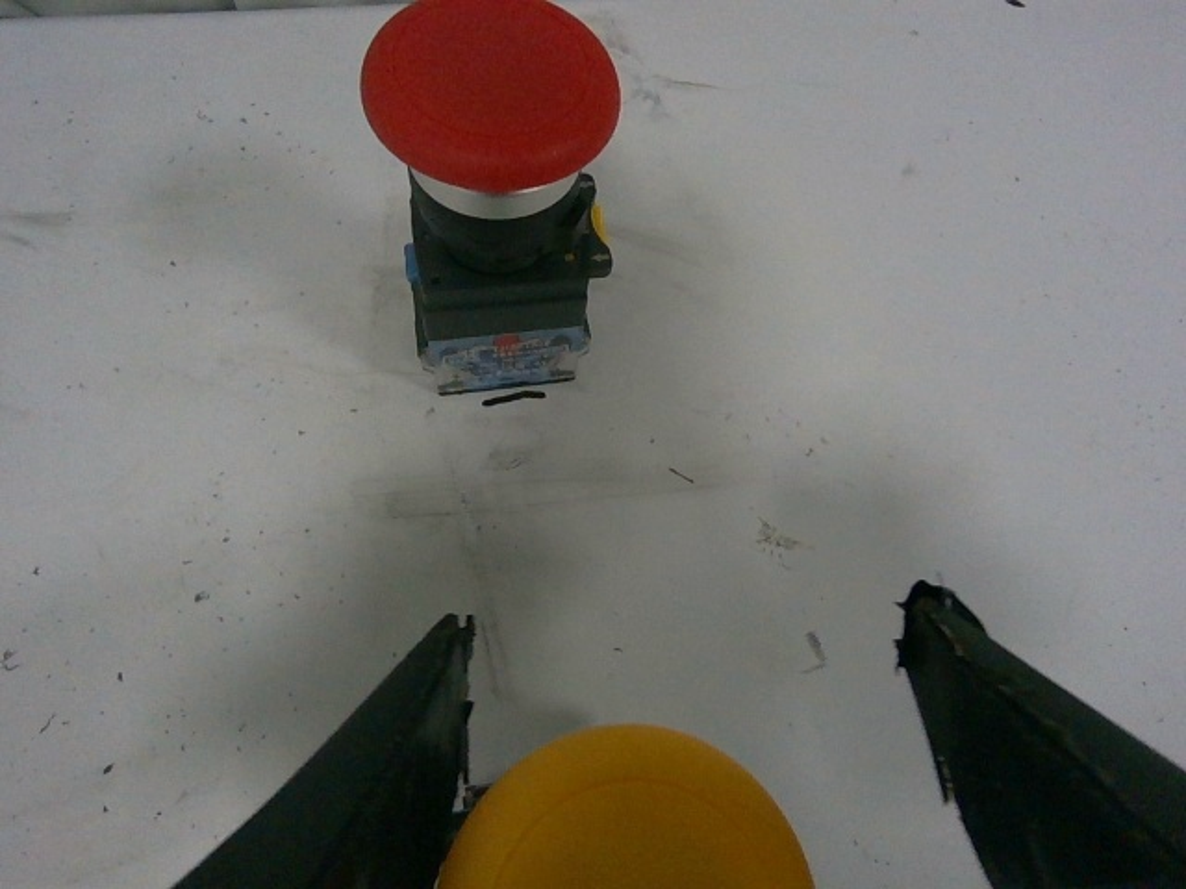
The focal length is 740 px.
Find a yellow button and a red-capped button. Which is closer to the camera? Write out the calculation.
Yellow button: at (627, 815), depth ≈ 7.2 cm
Red-capped button: at (492, 95), depth ≈ 10.9 cm
Compare the depths: 7.2 < 10.9
Closer to the camera: yellow button
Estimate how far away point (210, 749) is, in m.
0.137
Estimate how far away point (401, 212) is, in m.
0.188
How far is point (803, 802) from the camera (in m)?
0.144
